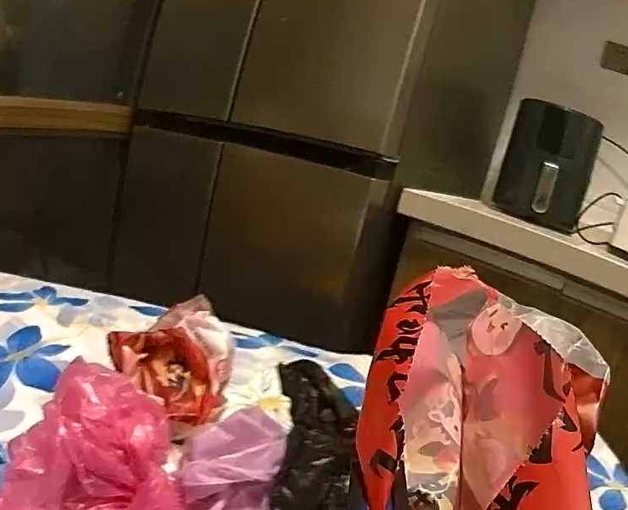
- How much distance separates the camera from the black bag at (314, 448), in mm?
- 250 mm
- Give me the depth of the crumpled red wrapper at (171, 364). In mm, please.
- 319 mm
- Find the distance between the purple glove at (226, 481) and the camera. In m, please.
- 0.237 m
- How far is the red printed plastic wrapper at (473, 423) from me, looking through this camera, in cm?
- 12.0 cm
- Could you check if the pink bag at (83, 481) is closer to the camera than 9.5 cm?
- no
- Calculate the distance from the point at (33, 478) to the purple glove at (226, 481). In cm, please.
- 9.8 cm
